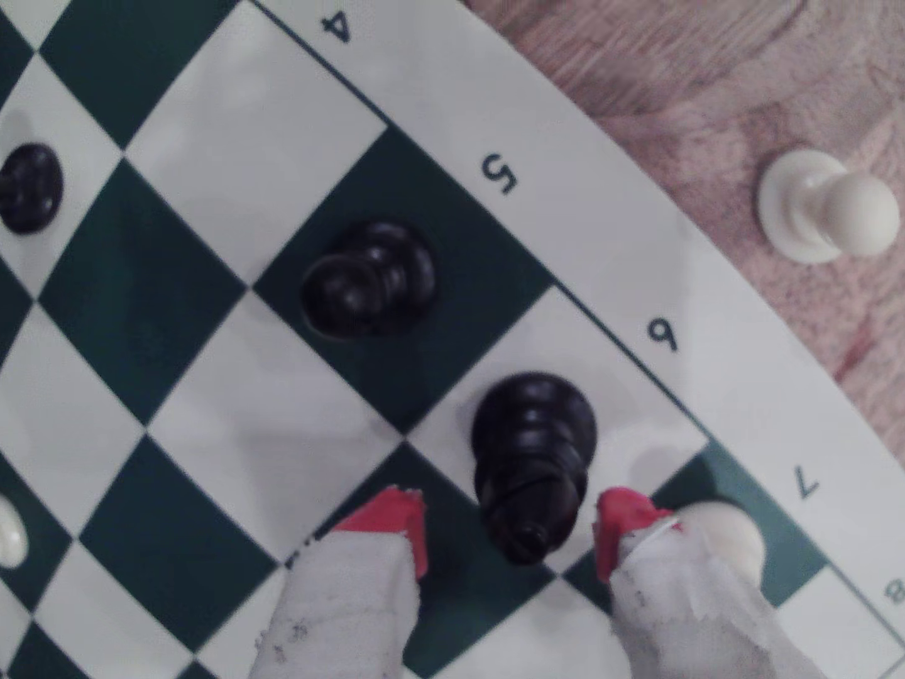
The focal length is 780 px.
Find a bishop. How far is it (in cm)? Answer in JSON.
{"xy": [530, 457], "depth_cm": 10.6}
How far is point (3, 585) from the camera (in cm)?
14.5
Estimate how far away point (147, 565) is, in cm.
14.0
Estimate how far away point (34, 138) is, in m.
0.121
